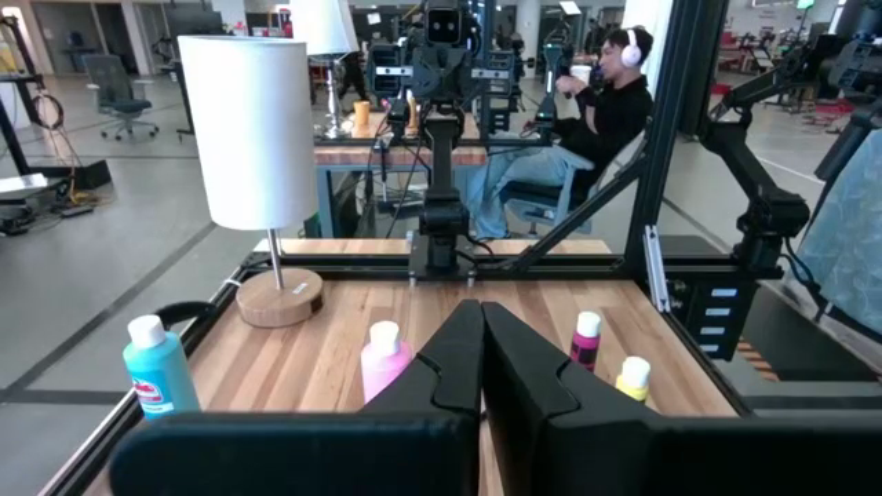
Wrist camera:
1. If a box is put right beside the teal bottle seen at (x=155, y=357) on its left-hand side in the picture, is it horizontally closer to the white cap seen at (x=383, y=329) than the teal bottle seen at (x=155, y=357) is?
No.
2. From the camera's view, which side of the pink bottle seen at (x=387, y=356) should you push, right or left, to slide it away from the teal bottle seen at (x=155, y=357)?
Left.
